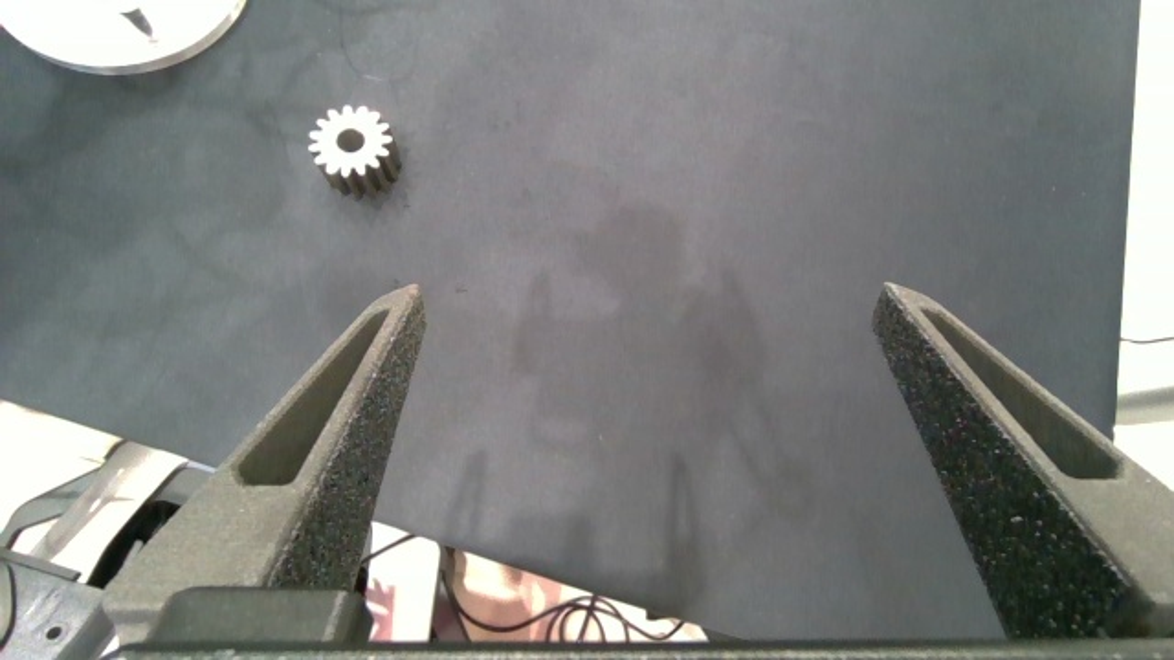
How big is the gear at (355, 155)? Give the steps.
True size: about 4.5 cm
Opposite edges: (336, 111), (373, 193)
Size in the image = sqrt((373 - 336)^2 + (193 - 111)^2) = 90 px
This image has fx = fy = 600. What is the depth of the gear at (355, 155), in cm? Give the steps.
Depth = focal length * true size / size in the image = 600 * 4.5 / 90 = 30.0 cm
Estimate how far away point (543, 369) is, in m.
0.315
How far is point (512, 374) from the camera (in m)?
0.313
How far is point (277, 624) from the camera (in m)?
0.060
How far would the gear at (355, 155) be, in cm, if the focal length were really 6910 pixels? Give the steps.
Depth = focal length * true size / size in the image = 6910 * 4.5 / 90 = 345.5 cm
